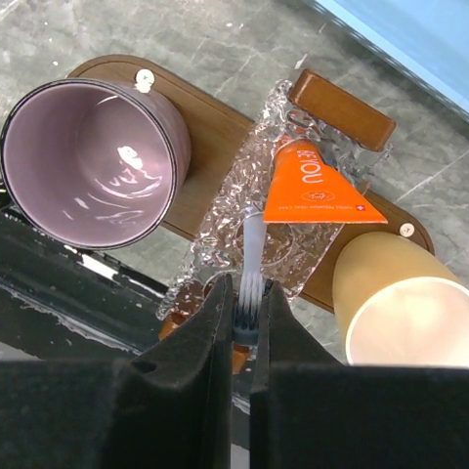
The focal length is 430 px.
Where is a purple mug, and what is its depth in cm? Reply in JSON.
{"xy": [94, 150], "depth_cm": 28.2}
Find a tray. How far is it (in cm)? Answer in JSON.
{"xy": [218, 124], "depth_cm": 29.6}
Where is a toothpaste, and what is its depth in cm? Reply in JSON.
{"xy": [313, 197], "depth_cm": 17.5}
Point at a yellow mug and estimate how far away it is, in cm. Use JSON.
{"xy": [410, 317], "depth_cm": 28.3}
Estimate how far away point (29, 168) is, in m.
0.227
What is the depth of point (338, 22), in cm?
27.0
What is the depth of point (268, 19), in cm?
29.5
